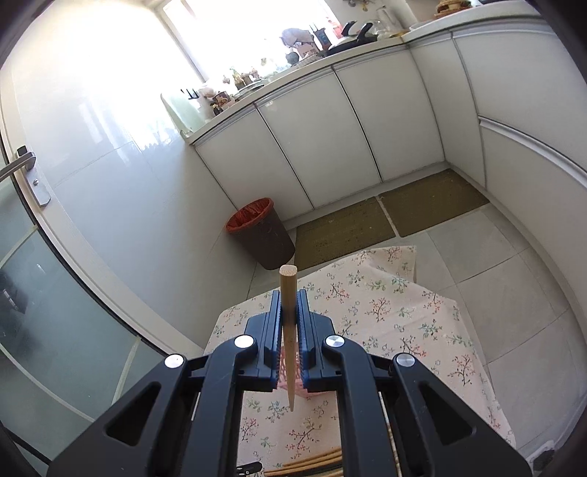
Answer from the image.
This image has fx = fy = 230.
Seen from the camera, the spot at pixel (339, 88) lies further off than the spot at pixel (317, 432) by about 55 cm.
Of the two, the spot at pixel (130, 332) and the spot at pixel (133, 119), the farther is the spot at pixel (133, 119).
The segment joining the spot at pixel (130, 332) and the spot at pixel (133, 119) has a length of 85 cm.
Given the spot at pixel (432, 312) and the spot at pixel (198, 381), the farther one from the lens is the spot at pixel (432, 312).
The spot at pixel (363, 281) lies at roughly 48 cm from the camera.
